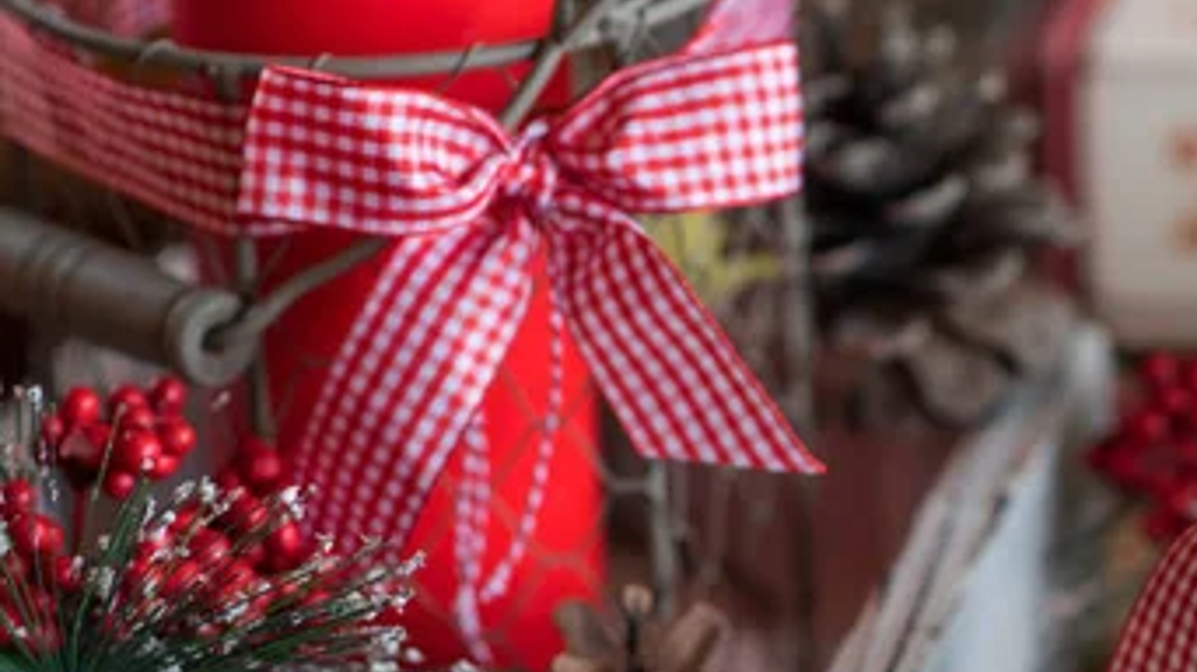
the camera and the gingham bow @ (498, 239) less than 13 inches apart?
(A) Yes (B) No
B
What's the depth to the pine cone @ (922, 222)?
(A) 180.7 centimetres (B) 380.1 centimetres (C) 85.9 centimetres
C
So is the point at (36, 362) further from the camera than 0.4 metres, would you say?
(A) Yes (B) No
A
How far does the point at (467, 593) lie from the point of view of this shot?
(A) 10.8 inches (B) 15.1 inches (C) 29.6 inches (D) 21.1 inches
C
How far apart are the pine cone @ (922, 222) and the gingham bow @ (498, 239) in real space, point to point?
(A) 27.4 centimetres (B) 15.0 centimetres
B
